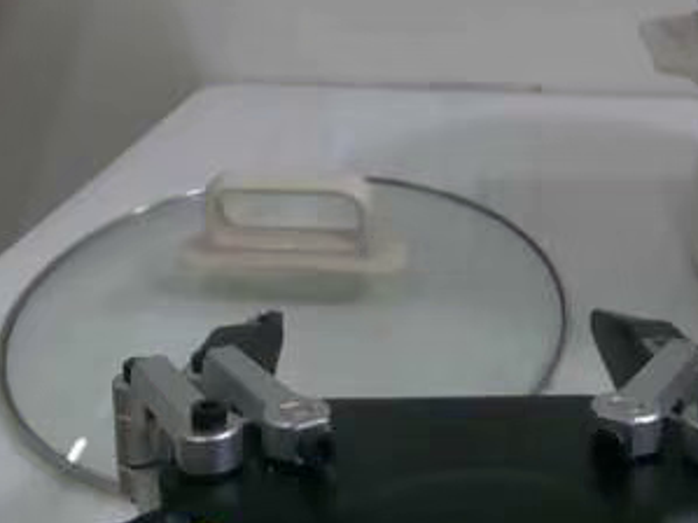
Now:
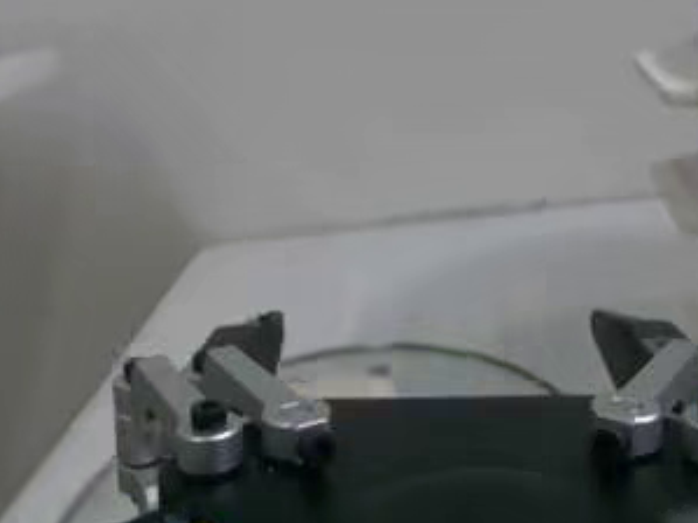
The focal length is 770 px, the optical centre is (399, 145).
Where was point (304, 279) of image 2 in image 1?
[296, 124]
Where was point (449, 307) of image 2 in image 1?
[432, 157]
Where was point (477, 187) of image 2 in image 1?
[479, 62]
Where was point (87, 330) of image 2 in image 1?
[87, 151]
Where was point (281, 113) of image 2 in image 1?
out of view
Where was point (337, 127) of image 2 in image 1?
out of view
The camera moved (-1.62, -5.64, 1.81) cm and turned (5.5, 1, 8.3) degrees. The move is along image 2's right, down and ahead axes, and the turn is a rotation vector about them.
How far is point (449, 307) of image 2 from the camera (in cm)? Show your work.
Match in image 1: (432, 157)
Lens distortion: small
With the camera's turn undone = (432, 157) rotated by (-5.5, -1, -8.3) degrees = (425, 227)
Shift in y = 227 - 307 = -80 px
Pixels from centre = 227 - 145 = 82 px
Depth = (focal length * move down - pixels from centre * move ahead) / shift = (770 * (-5.64) - 82 * 1.81) / (-80) = (-4342.8 - 148.42) / (-80) = -4491.22 / (-80) = 56.1 cm
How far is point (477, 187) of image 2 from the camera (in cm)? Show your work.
Match in image 1: (479, 62)
Lens distortion: small
With the camera's turn undone = (479, 62) rotated by (-5.5, -1, -8.3) degrees = (458, 126)
Shift in y = 126 - 187 = -61 px
Pixels from centre = 126 - 145 = -19 px
Depth = (focal length * move down - pixels from centre * move ahead) / shift = (770 * (-5.64) - (-19) * 1.81) / (-61) = (-4342.8 - (-34.39)) / (-61) = -4308.41 / (-61) = 70.6 cm
